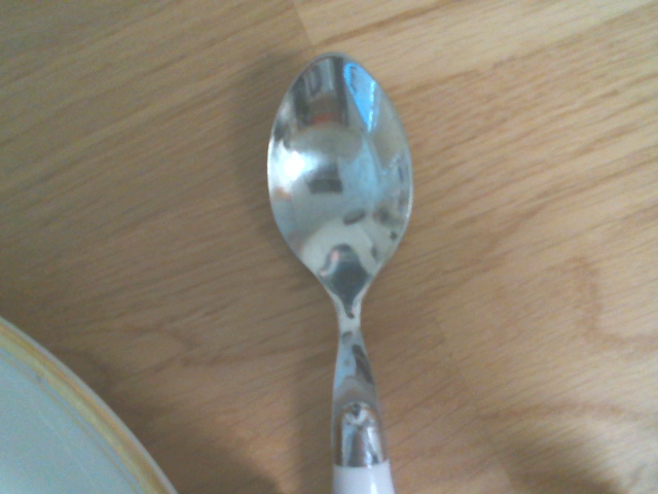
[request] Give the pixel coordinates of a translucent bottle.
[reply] There isn't a translucent bottle in this view.
[request] Locate a small spoon with one point.
[reply] (344, 185)
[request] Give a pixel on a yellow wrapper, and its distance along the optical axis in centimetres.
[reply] I'd need a view that shows the yellow wrapper, and this one doesn't.
